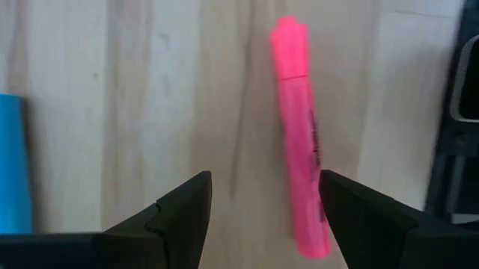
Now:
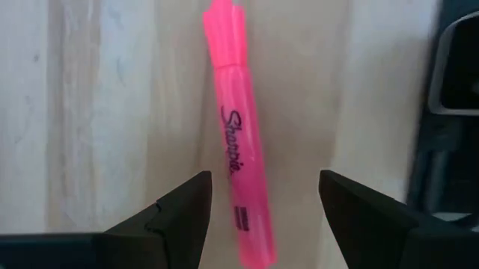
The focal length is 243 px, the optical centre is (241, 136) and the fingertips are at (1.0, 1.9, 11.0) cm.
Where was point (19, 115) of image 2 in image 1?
[80, 124]
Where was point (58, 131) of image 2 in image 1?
[112, 136]
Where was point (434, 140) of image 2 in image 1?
[454, 146]
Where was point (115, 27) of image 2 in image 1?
[164, 47]
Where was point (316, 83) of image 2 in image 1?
[343, 92]
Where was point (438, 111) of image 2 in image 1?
[459, 118]
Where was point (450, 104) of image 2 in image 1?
[470, 114]
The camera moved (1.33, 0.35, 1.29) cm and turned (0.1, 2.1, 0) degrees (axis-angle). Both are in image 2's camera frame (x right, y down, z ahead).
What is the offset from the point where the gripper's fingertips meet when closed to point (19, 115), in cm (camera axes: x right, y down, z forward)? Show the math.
In image 1: (80, 124)
Lens distortion: small
Without the rotation = (80, 124) rotated by (-0.1, -2.1, 0) degrees = (67, 124)
Parallax in x = 67 - 19 = 48 px
Pixels from centre = 67 - 241 = -174 px
Depth = (focal length * move right - pixels from centre * move ahead) / parallax = (243 * 1.33 - (-174) * 1.29) / 48 = (323.19 - (-224.46)) / 48 = 547.65 / 48 = 11.4 cm
Right of the camera = (x - centre x) * depth / focal length = (19 - 241) * 11.4 / 243 = -10.4 cm
Down from the camera = (y - centre y) * depth / focal length = (115 - 136) * 11.4 / 243 = -1.0 cm
From the fingertips = (right, down, depth) - fingertips = (-10.4, -1.0, 11.4) - (1.0, 1.9, 11.0) = (-11.4, -2.9, 0.4) cm
If I closed now, would that point be between the fingertips? no
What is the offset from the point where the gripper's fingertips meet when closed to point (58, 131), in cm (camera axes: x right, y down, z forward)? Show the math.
In image 1: (112, 136)
Lens distortion: small
Without the rotation = (112, 136) rotated by (-0.1, -2.1, 0) degrees = (100, 136)
Parallax in x = 100 - 58 = 42 px
Pixels from centre = 100 - 241 = -141 px
Depth = (focal length * move right - pixels from centre * move ahead) / parallax = (243 * 1.33 - (-141) * 1.29) / 42 = (323.19 - (-181.89)) / 42 = 505.08 / 42 = 12.0 cm
Right of the camera: about -9.2 cm
Down from the camera: about -0.3 cm
From the fingertips = (right, down, depth) - fingertips = (-9.2, -0.3, 12.0) - (1.0, 1.9, 11.0) = (-10.2, -2.2, 1.0) cm
If I closed now, would that point be between the fingertips? no
